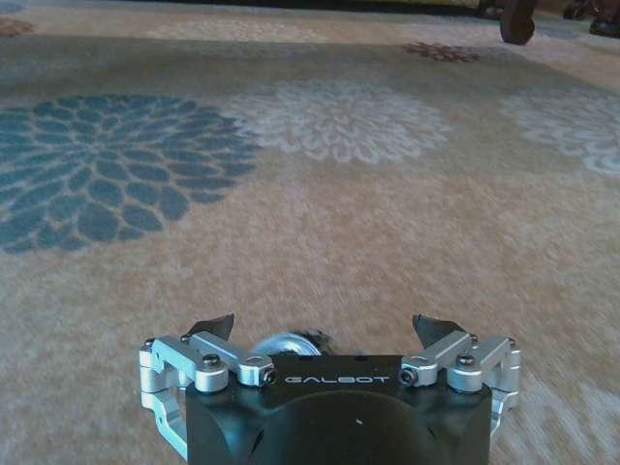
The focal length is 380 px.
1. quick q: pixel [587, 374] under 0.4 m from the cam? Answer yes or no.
yes
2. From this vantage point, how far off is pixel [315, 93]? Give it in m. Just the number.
0.658
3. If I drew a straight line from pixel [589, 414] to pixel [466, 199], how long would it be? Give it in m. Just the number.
0.242
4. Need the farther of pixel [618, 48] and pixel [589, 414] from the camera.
pixel [618, 48]
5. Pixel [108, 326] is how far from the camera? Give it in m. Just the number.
0.257
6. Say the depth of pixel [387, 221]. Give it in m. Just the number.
0.376
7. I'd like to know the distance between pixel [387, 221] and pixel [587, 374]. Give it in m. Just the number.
0.197
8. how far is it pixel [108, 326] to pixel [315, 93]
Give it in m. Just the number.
0.530
